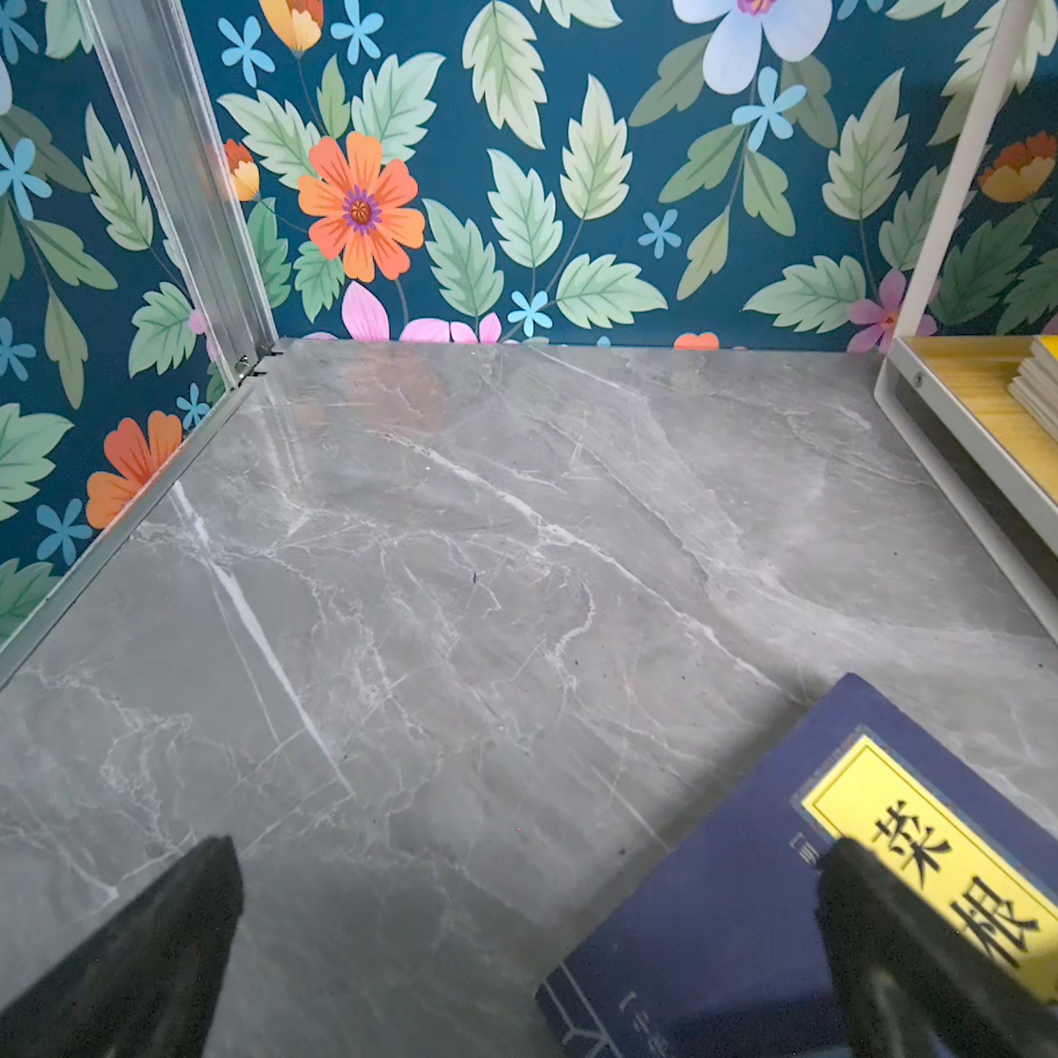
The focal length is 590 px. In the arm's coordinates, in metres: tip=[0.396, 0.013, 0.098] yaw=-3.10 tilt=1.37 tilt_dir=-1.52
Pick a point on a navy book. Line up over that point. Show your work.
Navy book: pixel (727, 915)
Where the gripper would land: (535, 1027)
Gap right in the image ~ 0.050 m
Gap up in the image ~ 0.020 m
Image right, in the arm's axes = (cos(yaw), sin(yaw)) = (cos(-3.10), sin(-3.10)) = (-0.999, -0.042)
Image up, in the arm's axes = (-sin(yaw), cos(yaw)) = (0.042, -0.999)
Move = gap right * image right + gap up * image up = 0.050 * (-0.999, -0.042) + 0.020 * (0.042, -0.999) = (-0.049, -0.022) m
Goal = tip + move = (0.396, 0.013) + (-0.049, -0.022) = (0.347, -0.009) m
Length of the move = sqrt((-0.049)**2 + (-0.022)**2) = 0.054 m
Lined up to begin with (within 0.02 m)? 0.054 >= 0.02, so no
